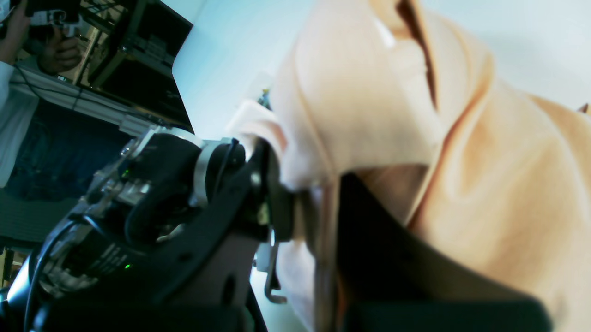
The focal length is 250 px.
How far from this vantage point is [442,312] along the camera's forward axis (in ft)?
0.124

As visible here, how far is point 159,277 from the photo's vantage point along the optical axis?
0.053 m

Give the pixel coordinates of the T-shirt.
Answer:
[369,115]

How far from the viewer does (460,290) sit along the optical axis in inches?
1.95

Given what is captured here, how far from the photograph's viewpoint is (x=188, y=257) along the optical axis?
0.059 meters

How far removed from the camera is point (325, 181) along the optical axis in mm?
86

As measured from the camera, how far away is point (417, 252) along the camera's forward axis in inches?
2.38
